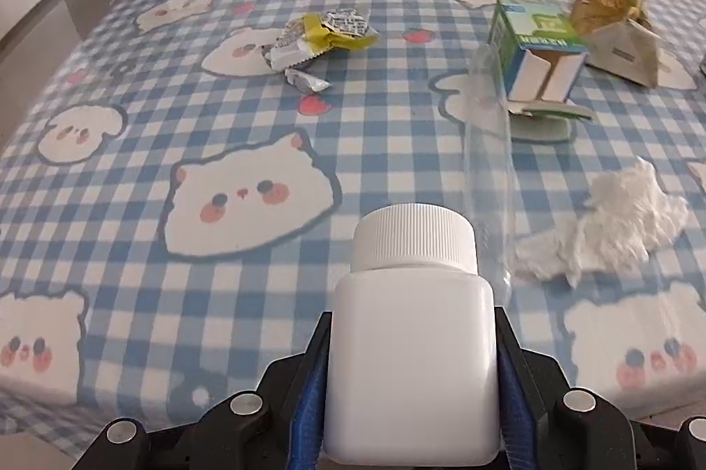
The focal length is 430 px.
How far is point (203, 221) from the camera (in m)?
0.220
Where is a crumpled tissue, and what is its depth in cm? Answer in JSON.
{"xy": [609, 231], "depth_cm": 19.2}
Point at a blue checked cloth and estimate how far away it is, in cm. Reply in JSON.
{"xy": [135, 197], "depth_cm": 22.8}
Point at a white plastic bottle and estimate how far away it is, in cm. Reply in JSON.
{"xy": [410, 362], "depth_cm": 9.1}
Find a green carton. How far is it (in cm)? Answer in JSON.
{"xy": [536, 58], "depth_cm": 25.0}
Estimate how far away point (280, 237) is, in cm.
21.5
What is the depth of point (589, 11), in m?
0.359
